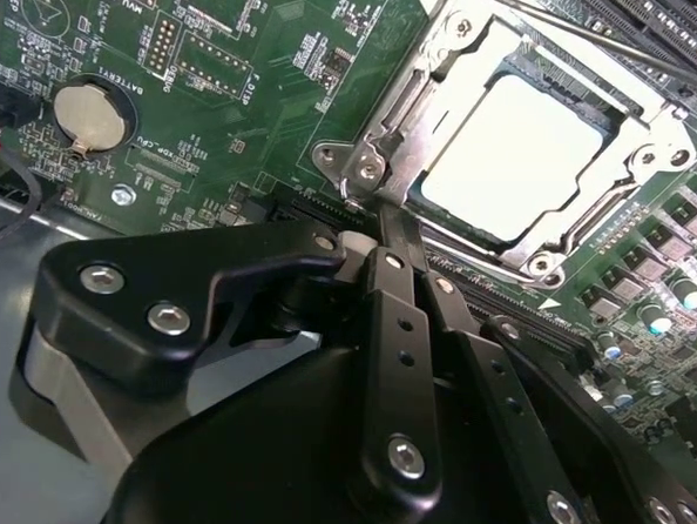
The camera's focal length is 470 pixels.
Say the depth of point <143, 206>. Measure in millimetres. The depth is 160 millimetres.
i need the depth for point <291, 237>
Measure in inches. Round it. Somewhere near 4 inches.
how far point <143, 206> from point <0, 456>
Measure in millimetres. Just about 155 millimetres.
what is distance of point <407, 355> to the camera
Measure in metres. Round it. Around 0.08 metres.
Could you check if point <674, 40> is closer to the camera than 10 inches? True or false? true
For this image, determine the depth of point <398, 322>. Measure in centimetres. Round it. Its depth is about 9 centimetres.
